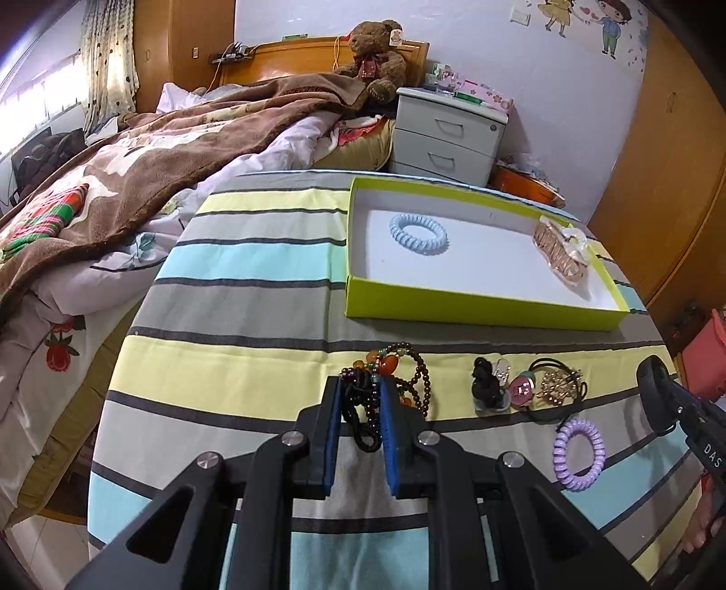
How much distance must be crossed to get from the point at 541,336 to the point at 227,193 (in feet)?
1.163

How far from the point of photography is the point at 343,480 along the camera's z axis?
120mm

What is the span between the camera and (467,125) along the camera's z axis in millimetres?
747

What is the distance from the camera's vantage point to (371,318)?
0.183 meters

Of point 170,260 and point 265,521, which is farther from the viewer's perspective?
point 170,260

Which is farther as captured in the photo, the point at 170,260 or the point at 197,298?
the point at 170,260

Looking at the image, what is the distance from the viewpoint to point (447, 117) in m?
0.758

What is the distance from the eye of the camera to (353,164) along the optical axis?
816mm

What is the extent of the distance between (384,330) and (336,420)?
0.310 ft

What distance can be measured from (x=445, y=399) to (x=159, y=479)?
17.1 cm

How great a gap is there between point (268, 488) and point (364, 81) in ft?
4.212

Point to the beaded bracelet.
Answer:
(399, 379)

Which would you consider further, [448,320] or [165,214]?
[165,214]

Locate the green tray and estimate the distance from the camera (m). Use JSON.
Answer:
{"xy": [477, 313], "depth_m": 0.176}

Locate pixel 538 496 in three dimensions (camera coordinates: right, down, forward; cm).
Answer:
(4.8, 4.9, 5.1)

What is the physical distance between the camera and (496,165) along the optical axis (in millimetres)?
1011

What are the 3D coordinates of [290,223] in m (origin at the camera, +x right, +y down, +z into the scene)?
(-0.064, -0.083, 0.247)

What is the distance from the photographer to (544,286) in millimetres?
226

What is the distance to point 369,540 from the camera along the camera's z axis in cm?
10.0
